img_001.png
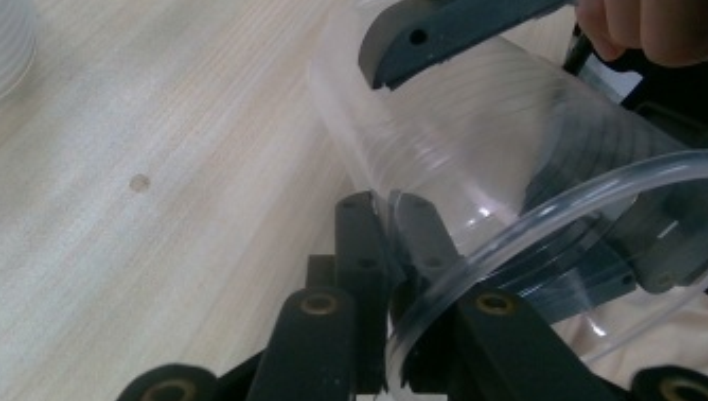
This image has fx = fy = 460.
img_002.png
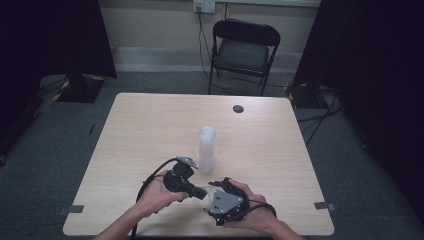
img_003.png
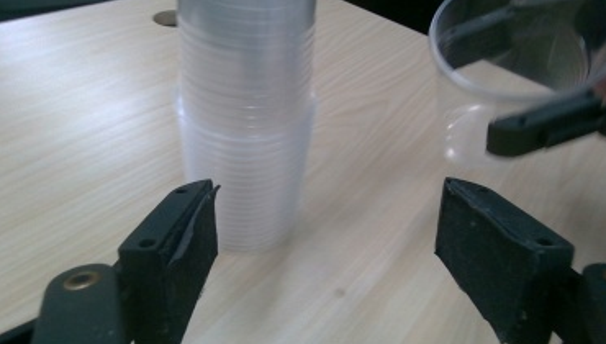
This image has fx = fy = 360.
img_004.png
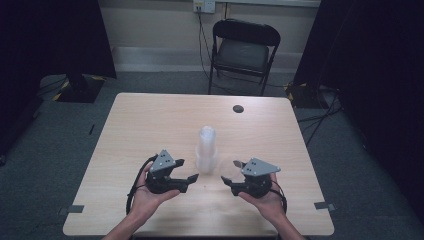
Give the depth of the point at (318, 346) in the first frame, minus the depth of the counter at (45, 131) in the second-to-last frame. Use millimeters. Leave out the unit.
-208
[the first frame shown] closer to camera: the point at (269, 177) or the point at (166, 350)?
point at (166, 350)
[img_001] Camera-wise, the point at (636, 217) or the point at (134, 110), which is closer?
point at (636, 217)
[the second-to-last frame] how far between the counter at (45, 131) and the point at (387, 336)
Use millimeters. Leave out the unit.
287
